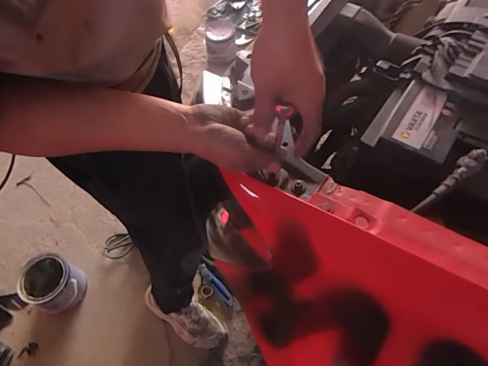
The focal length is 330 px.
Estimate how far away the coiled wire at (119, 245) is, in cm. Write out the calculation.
Edges: (103, 246), (135, 246)
Real size ≈ 11.5 cm
Size in the image = 135 - 103 = 32 px
Distance from the camera = focal length * real size / size in the image = 330 * 11.5 / 32 = 118.6 cm
